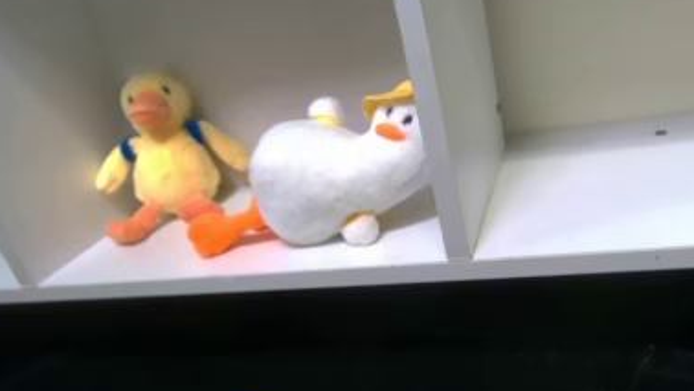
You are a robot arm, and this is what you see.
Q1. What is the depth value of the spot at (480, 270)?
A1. roughly 31.1 cm

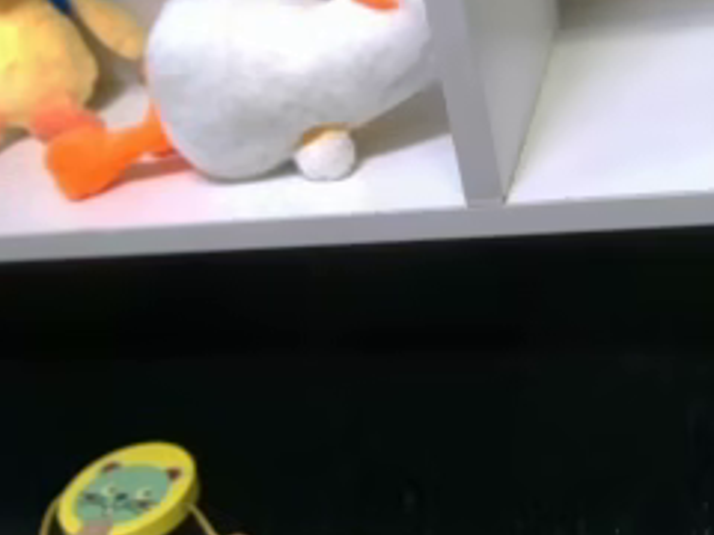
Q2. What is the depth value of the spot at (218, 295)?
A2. roughly 47.2 cm

